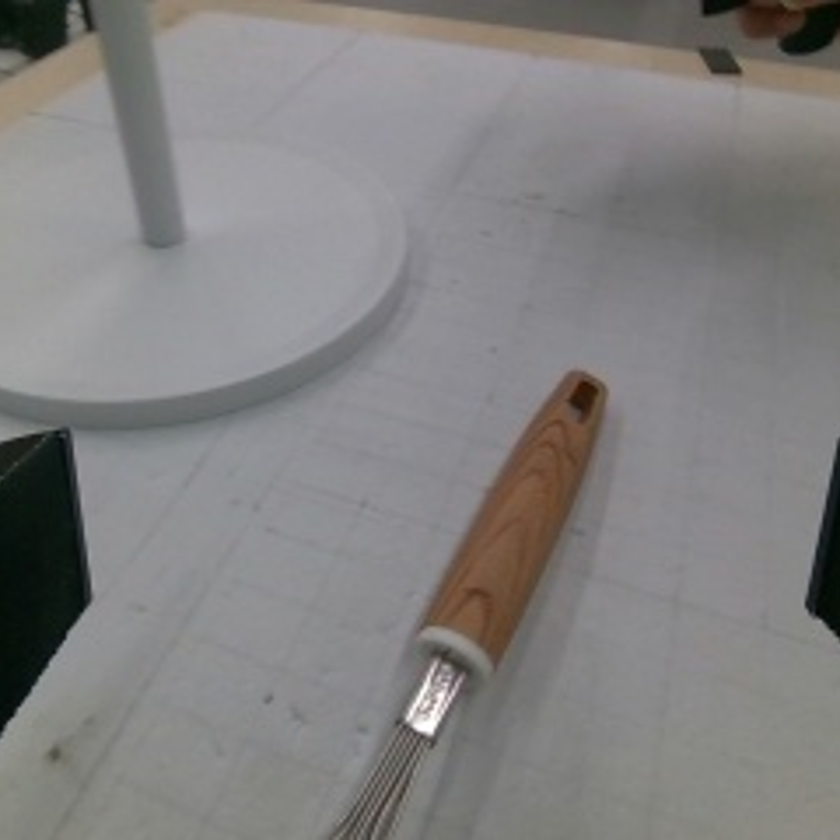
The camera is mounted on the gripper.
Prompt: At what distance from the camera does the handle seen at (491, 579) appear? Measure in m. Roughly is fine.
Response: 0.20 m

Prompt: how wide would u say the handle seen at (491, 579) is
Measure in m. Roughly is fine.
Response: 0.02 m

